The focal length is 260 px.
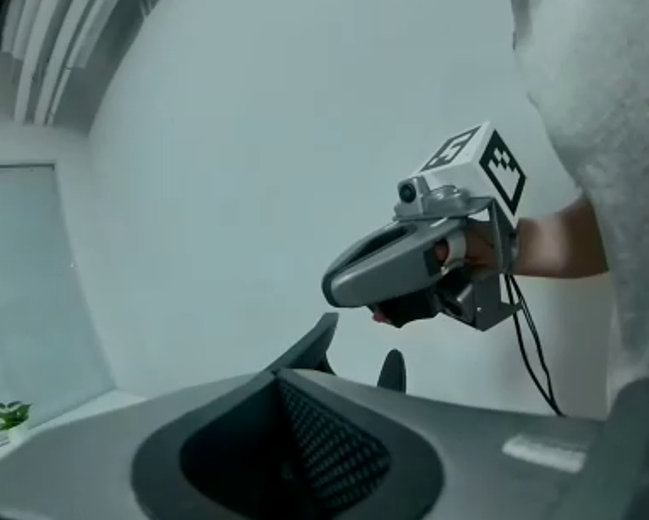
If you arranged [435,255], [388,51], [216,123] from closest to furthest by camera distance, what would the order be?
[435,255]
[388,51]
[216,123]

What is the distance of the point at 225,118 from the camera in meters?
0.567

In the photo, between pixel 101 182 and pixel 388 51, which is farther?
pixel 101 182

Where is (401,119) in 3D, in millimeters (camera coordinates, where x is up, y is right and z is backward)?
(263, 156, -459)

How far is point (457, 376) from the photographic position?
1.628 ft

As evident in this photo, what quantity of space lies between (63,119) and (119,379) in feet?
4.525

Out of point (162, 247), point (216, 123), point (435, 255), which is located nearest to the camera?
point (435, 255)

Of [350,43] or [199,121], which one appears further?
[199,121]

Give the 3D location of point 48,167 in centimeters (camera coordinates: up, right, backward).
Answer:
(42.2, -119.7, -68.5)

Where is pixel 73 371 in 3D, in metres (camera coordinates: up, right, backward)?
(-0.565, -1.161, -0.806)

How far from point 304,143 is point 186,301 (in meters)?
0.593

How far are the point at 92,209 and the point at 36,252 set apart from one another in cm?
32.9

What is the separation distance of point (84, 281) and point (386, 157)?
129.8 cm

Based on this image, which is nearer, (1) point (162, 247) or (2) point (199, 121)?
(2) point (199, 121)

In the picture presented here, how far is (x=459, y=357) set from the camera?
0.491 m

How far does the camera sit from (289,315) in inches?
24.08

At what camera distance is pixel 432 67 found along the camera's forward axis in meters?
0.418

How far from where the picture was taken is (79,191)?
2.623 ft

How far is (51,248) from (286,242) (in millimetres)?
1111

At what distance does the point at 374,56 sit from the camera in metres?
0.442

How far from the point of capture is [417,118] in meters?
0.450

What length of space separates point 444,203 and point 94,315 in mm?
1432

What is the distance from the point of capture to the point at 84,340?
0.860m
